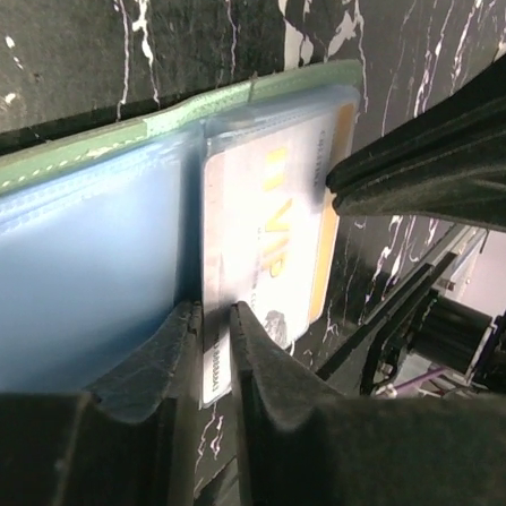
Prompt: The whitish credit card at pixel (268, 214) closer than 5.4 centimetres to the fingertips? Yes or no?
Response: yes

